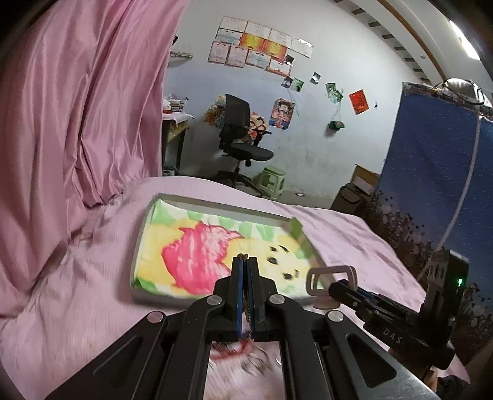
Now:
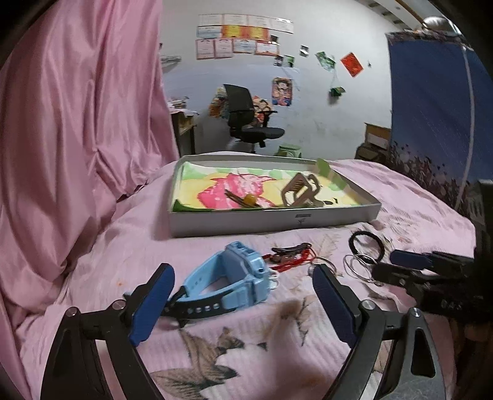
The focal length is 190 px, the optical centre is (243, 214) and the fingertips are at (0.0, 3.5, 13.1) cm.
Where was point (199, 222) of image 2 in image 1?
[156, 299]
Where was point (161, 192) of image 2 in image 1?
[129, 235]
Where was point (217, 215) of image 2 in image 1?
[173, 300]
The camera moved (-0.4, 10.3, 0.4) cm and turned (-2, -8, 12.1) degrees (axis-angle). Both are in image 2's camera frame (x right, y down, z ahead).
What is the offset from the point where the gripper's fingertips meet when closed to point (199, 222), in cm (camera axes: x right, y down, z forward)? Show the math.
Match in image 1: (156, 299)
Lens distortion: too large to triangulate
Estimated depth ≈ 20.6 cm
Right of the camera = (x - centre x) · depth / focal length = (199 - 243) · 20.6 / 190 = -4.8 cm
Down from the camera = (y - centre y) · depth / focal length = (222 - 214) · 20.6 / 190 = 0.9 cm
Offset = (right, down, depth) - fingertips = (-4.8, 0.9, 20.6) - (0.0, 3.5, 13.1) = (-4.8, -2.6, 7.5) cm
Between the fingers? no
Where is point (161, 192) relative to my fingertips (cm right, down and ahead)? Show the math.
Match in image 1: (129, 235)
Lens distortion: too large to triangulate
Estimated depth ≈ 31.8 cm
Right of the camera ≈ -14.7 cm
Down from the camera ≈ -3.9 cm
Offset = (right, down, depth) - fingertips = (-14.7, -3.9, 31.8) - (0.0, 3.5, 13.1) = (-14.7, -7.4, 18.7) cm
Between the fingers? no
